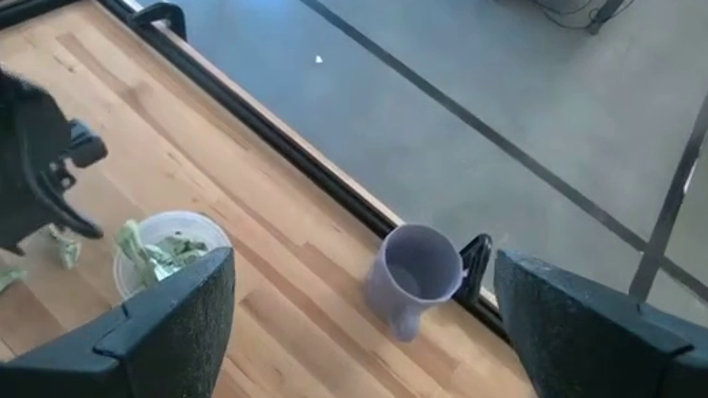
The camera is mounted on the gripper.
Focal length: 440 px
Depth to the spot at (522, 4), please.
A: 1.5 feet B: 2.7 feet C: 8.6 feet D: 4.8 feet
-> C: 8.6 feet
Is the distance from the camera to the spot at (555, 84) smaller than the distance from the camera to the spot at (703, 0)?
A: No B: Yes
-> B: Yes
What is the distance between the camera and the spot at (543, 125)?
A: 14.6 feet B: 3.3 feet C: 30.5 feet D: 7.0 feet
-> D: 7.0 feet
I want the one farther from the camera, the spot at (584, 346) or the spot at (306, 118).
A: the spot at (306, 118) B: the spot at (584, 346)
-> A: the spot at (306, 118)
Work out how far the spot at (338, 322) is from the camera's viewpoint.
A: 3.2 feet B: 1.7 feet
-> B: 1.7 feet
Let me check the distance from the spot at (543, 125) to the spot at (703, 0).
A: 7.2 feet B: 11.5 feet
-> A: 7.2 feet
